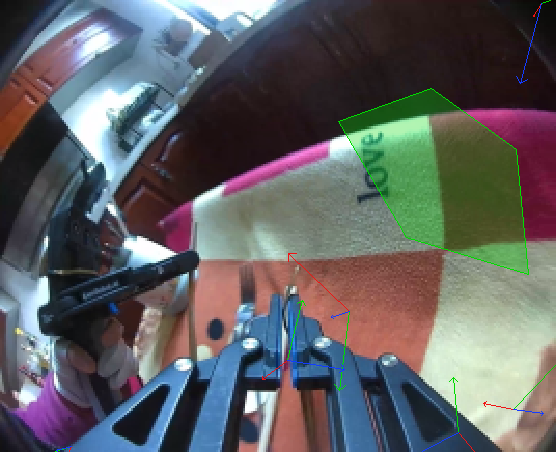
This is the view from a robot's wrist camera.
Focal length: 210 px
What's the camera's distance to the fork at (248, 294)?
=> ~9.0 inches
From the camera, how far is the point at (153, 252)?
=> ~11.1 inches
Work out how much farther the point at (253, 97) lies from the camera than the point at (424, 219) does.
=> ~25.4 inches
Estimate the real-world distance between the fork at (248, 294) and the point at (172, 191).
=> ~34.6 inches
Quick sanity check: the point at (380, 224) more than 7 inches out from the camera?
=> No
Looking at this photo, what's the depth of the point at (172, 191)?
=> ~35.4 inches
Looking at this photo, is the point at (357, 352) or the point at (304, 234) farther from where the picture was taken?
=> The point at (304, 234)
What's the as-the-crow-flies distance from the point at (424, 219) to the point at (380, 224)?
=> ~1.3 inches
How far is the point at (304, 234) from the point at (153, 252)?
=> ~9.2 inches
